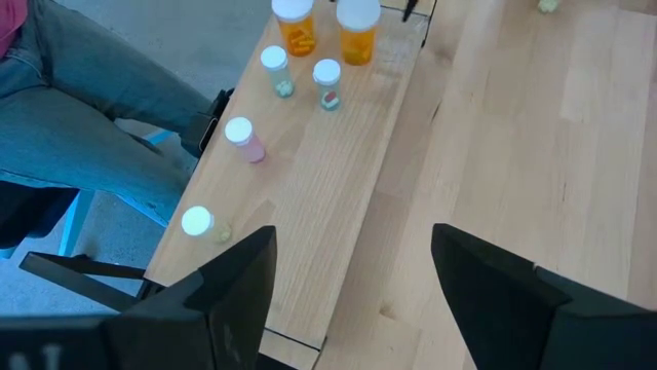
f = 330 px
If you subtract the horizontal image position of the white cap at column 197, row 217 from that of the orange bottle at column 298, row 26, measured from the left edge, is the result positive?
Answer:
yes
To stack the orange bottle at column 298, row 26 on top of the white cap at column 197, row 217, which way across the picture must the orange bottle at column 298, row 26 be moved, left or right?
Answer:
left
Once the picture is rotated 180 degrees, which would have the larger top-origin y pixel value, the white cap at column 197, row 217 or the orange bottle at column 298, row 26?
Answer:
the orange bottle
After a quarter turn clockwise of the image, which of the orange bottle at column 298, row 26 or the white cap at column 197, row 217 lies closer to the left edge?
Answer:
the white cap
